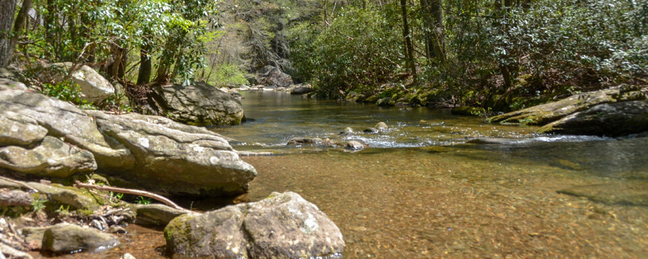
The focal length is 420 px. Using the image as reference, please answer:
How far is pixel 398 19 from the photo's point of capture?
1822 cm

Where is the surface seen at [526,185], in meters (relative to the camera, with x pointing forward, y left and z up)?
(5.31, -2.55, -0.70)

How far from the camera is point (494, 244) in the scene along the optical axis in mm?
3557

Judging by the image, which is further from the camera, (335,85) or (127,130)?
(335,85)

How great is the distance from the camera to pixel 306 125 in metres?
12.8

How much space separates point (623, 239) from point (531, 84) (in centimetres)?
1157

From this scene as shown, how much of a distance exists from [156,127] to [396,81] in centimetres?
2098

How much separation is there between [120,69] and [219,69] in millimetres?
21003

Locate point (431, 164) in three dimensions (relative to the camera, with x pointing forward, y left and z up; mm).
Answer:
(6645, -1692, -557)

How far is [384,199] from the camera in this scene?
191 inches

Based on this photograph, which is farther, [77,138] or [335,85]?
[335,85]

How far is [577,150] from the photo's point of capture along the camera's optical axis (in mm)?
7664

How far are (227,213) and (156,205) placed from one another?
35.3 inches

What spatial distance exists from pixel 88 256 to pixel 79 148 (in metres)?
1.36

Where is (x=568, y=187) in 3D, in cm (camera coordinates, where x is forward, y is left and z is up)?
(517, -299, -71)

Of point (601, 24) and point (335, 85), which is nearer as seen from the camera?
point (601, 24)

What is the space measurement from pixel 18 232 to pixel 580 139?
954 centimetres

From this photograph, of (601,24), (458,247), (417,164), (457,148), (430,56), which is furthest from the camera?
(430,56)

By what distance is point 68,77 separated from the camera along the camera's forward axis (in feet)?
23.9

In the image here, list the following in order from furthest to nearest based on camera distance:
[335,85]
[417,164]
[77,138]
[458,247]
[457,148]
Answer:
[335,85], [457,148], [417,164], [77,138], [458,247]

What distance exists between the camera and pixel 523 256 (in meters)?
3.33

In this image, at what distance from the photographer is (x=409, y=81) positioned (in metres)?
23.4

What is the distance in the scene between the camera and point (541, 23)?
42.3ft
